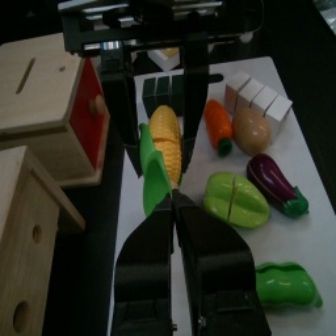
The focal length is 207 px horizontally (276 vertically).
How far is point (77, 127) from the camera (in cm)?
25.8
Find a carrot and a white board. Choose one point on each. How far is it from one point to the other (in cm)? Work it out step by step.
Carrot: pixel (218, 125), depth ≈ 27.0 cm
White board: pixel (301, 155), depth ≈ 26.2 cm
Gap in the image plane ≈ 10.9 cm
Depth gap = 27.0 − 26.2 = 0.8 cm
Distance = √(gap in the image plane² + depth gap²) = √(10.9² + 0.8²) = 10.9 cm
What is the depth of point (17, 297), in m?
0.156
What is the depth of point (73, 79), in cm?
25.5
